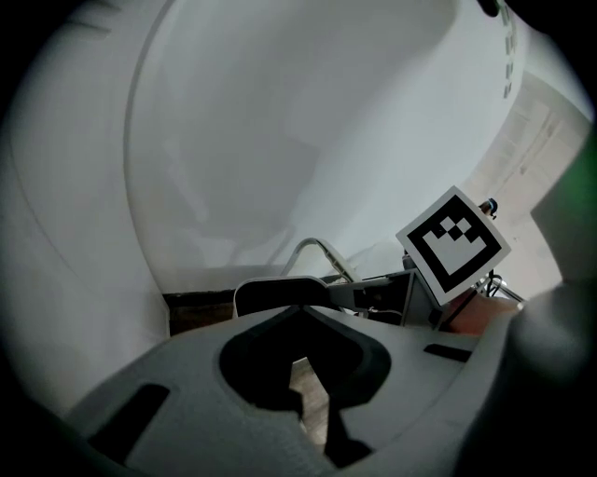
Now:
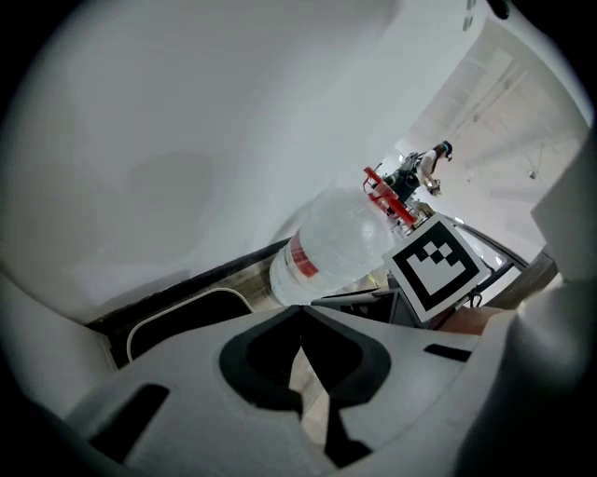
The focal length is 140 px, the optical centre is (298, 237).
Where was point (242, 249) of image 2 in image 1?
[308, 274]
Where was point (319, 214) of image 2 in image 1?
[374, 260]
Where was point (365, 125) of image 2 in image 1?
[419, 196]
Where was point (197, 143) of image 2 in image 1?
[331, 208]
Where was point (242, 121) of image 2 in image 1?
[354, 199]
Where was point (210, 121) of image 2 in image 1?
[342, 198]
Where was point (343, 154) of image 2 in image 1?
[400, 216]
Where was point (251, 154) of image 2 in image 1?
[350, 216]
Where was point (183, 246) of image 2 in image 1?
[283, 261]
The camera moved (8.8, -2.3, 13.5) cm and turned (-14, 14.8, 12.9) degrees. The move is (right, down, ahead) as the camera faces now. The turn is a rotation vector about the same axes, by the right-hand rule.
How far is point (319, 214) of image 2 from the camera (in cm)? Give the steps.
Same point in image 1: (374, 260)
Lens distortion: too large to triangulate
Depth: about 40.7 cm
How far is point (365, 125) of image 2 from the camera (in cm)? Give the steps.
Same point in image 1: (419, 196)
Lens distortion: too large to triangulate
Depth: about 31.1 cm
